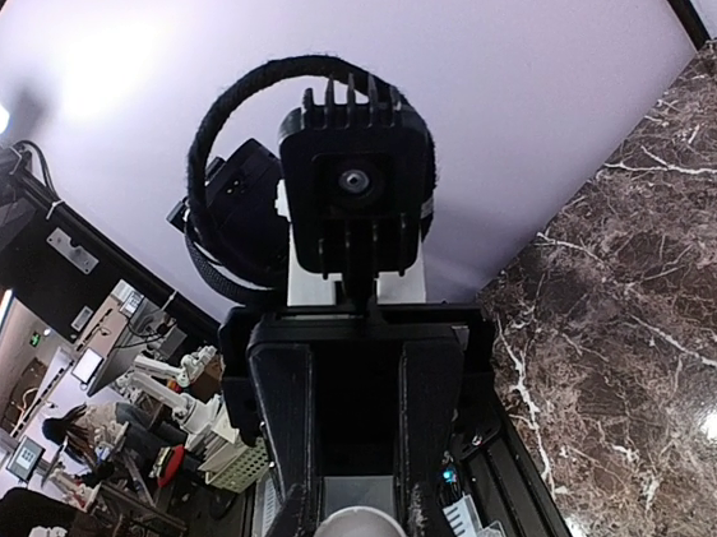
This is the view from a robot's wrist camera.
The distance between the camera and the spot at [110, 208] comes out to 62 centimetres.
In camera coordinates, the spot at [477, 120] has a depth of 62 centimetres.
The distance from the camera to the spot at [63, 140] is 57 centimetres.
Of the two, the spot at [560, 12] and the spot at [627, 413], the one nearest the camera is the spot at [627, 413].
